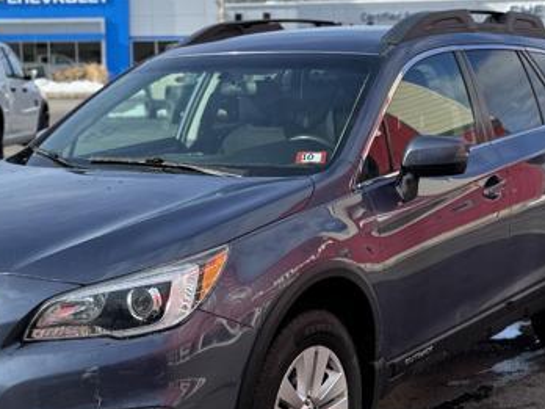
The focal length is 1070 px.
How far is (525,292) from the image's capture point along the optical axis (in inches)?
209

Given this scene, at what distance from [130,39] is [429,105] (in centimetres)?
5352

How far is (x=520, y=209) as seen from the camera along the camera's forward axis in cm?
518

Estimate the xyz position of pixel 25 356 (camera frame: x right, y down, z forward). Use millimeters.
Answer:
(-724, 446, 3098)

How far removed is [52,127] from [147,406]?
2.42m

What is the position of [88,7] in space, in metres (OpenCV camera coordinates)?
(-9.67, -10.37, 56.29)

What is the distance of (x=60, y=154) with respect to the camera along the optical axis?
4786mm

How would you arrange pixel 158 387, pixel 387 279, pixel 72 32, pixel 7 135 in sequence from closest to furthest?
1. pixel 158 387
2. pixel 387 279
3. pixel 7 135
4. pixel 72 32

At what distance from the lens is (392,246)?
414 cm

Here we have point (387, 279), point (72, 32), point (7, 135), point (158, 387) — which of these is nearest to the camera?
point (158, 387)

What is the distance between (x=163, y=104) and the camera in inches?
197

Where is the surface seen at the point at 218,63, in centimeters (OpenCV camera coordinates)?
(-25, -65, 499)

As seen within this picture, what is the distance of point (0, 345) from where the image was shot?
123 inches

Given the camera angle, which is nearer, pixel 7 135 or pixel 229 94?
pixel 229 94

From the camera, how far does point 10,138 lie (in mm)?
15681

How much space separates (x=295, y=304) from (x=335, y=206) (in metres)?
0.46

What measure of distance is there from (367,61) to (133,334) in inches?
76.2

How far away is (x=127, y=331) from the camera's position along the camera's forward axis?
10.3ft

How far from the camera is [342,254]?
3.82m

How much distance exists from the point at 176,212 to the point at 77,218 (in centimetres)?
34

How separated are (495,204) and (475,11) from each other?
1.25 m

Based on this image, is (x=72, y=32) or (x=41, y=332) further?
(x=72, y=32)

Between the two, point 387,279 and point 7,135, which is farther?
point 7,135
